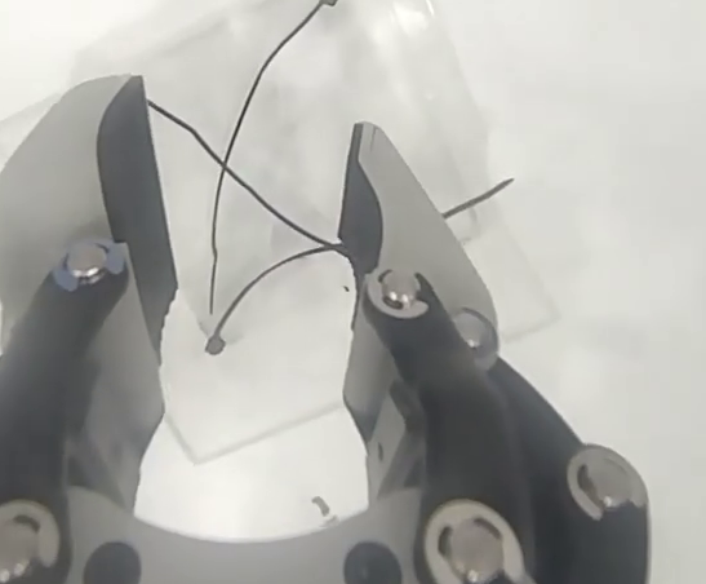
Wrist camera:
Between the point at (394,353) and the point at (307,384), what's closest to the camera? The point at (394,353).
Compare the depth of the point at (306,504) and the point at (482,159); which is closer to the camera? The point at (482,159).
How far off is the point at (8,503) from whoever took this picture? ~0.066 meters.
